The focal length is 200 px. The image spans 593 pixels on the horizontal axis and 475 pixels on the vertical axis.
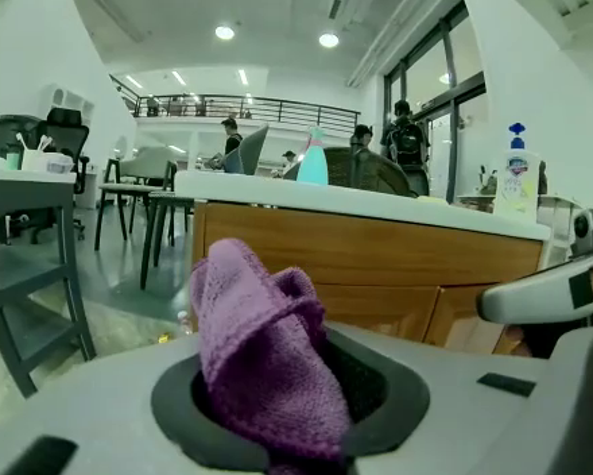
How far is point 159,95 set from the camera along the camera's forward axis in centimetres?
429.6

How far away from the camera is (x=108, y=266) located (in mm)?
867

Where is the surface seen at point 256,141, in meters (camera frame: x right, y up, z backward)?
(-0.170, 0.418, -0.814)

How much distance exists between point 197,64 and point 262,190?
262.08 inches

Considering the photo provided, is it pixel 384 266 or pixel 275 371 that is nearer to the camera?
pixel 275 371

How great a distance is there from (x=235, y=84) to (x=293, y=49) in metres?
1.92

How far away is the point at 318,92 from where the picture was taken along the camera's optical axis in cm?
527.0

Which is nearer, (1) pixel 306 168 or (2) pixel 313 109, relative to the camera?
(1) pixel 306 168

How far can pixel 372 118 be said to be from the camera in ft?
16.67

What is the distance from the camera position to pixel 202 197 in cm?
17.7

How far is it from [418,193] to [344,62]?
5.61 meters

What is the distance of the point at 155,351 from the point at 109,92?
4.96 metres

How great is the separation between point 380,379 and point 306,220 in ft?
0.48

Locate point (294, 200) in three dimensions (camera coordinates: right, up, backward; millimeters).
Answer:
(-2, 34, -187)

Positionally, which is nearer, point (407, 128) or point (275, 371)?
point (275, 371)

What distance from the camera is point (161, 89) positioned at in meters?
4.20

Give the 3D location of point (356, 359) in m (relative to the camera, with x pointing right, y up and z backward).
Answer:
(0.025, -0.050, -0.076)

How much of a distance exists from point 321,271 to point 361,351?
0.13 meters

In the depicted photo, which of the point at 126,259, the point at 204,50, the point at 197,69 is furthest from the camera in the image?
the point at 197,69

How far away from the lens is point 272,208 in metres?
0.19

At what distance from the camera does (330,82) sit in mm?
5238

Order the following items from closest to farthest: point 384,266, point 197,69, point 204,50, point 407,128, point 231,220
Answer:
point 231,220, point 384,266, point 407,128, point 204,50, point 197,69

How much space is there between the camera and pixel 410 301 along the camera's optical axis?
0.736ft
